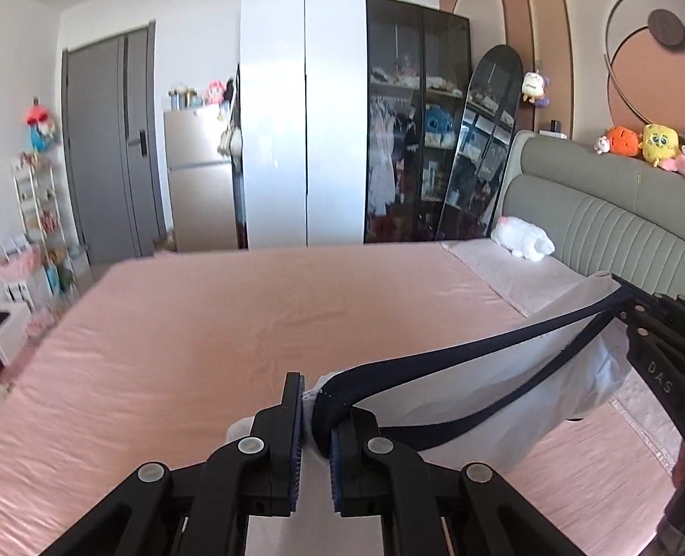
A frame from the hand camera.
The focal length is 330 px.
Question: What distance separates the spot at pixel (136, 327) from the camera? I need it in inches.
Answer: Somewhere near 29.5 inches.

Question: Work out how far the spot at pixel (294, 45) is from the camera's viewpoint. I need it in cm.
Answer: It's roughly 152.6 centimetres from the lens.

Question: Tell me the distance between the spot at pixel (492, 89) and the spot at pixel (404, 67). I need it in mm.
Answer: About 597 millimetres.

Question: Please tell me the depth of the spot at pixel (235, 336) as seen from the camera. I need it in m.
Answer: Depth: 0.759 metres.

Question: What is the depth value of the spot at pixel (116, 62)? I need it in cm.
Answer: Estimated at 157.7 centimetres.

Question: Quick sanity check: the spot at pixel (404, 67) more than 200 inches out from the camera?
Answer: No.

